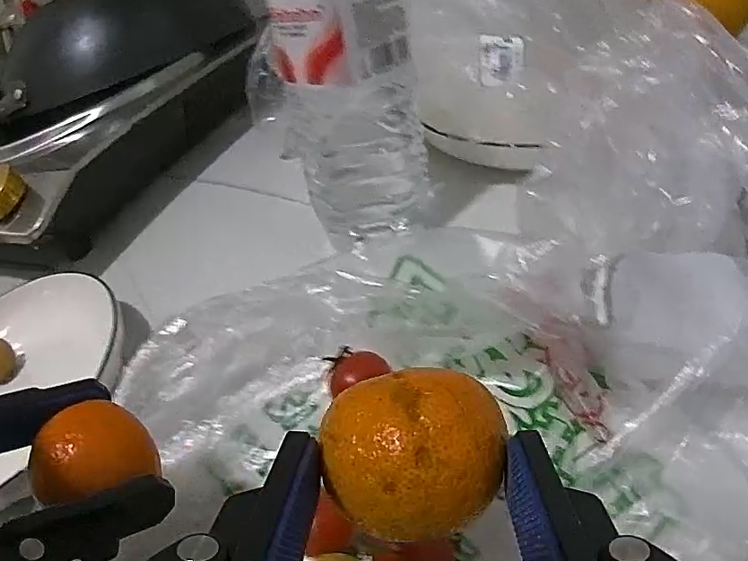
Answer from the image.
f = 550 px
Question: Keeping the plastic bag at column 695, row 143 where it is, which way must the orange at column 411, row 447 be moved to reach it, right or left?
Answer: Right

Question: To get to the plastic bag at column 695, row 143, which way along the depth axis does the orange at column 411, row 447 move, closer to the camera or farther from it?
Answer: Farther

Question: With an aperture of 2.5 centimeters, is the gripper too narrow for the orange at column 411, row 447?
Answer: Yes

